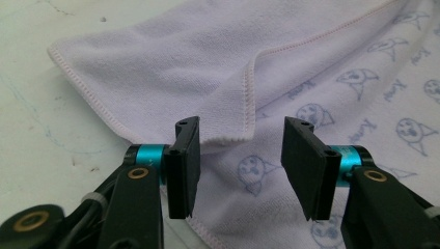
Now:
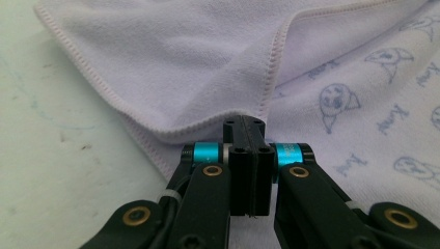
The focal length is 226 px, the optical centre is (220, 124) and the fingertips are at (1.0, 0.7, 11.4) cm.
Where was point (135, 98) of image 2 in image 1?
[136, 124]
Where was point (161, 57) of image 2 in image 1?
[157, 87]
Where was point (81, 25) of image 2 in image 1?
[88, 64]
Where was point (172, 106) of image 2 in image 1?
[169, 130]
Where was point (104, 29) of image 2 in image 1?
[108, 66]
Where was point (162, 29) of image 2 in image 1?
[158, 63]
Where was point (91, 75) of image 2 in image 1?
[98, 106]
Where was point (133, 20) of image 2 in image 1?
[132, 57]
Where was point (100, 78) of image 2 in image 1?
[105, 109]
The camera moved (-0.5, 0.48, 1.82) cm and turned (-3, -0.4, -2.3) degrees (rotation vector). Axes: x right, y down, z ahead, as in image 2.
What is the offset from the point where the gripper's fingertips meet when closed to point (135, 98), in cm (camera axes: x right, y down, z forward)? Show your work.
Match in image 1: (136, 124)
Lens distortion: small
Without the rotation = (136, 124) rotated by (3, 0.4, 2.3) degrees = (138, 109)
Parallax in y = 109 - 98 = 11 px
Pixels from centre = 109 - 124 = -15 px
Depth = (focal length * move down - pixels from centre * move ahead) / parallax = (226 * 0.48 - (-15) * 1.82) / 11 = (108.48 - (-27.3)) / 11 = 135.78 / 11 = 12.3 cm
Right of the camera = (x - centre x) * depth / focal length = (135 - 220) * 12.3 / 226 = -4.6 cm
Down from the camera = (y - centre y) * depth / focal length = (98 - 124) * 12.3 / 226 = -1.4 cm
Offset = (right, down, depth) - fingertips = (-4.6, -1.4, 12.3) - (1.0, 0.7, 11.4) = (-5.6, -2.1, 0.9) cm
Between the fingers? no
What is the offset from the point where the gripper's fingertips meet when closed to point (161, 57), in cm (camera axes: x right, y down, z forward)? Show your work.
Match in image 1: (157, 87)
Lens distortion: small
Without the rotation = (157, 87) rotated by (3, 0.4, 2.3) degrees = (160, 72)
Parallax in y = 72 - 57 = 15 px
Pixels from centre = 72 - 124 = -52 px
Depth = (focal length * move down - pixels from centre * move ahead) / parallax = (226 * 0.48 - (-52) * 1.82) / 15 = (108.48 - (-94.64)) / 15 = 203.12 / 15 = 13.5 cm
Right of the camera = (x - centre x) * depth / focal length = (161 - 220) * 13.5 / 226 = -3.5 cm
Down from the camera = (y - centre y) * depth / focal length = (57 - 124) * 13.5 / 226 = -4.0 cm
Offset = (right, down, depth) - fingertips = (-3.5, -4.0, 13.5) - (1.0, 0.7, 11.4) = (-4.5, -4.7, 2.1) cm
Between the fingers? no
